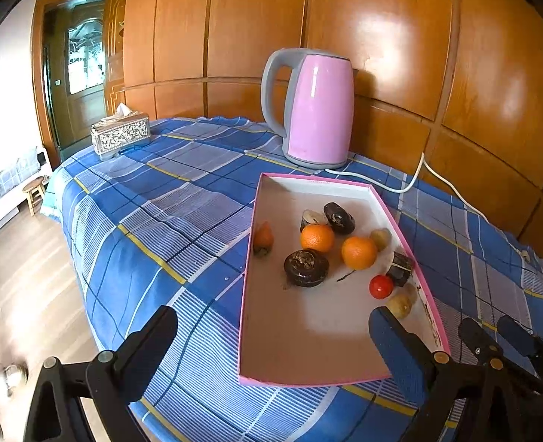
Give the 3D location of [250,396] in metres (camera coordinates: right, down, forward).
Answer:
(-0.018, 0.146, 0.152)

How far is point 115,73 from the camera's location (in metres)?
1.528

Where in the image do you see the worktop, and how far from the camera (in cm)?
(169, 217), 29.9 cm

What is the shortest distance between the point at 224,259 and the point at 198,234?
0.056m

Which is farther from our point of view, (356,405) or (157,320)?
(356,405)

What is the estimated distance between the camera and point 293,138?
438mm

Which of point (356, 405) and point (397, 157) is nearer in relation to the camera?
point (356, 405)

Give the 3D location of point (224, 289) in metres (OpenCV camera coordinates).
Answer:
(-0.046, 0.066, 0.214)

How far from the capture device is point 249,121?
71.4 cm

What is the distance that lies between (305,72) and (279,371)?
1.461 feet

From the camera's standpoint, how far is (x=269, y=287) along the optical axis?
22.1cm

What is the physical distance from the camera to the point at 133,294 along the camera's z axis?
0.221m

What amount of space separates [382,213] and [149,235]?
326 mm

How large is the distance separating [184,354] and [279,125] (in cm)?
42.0

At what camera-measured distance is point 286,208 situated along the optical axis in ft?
1.083

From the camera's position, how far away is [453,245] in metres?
0.309

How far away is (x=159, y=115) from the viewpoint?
941 millimetres

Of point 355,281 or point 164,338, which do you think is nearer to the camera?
point 164,338
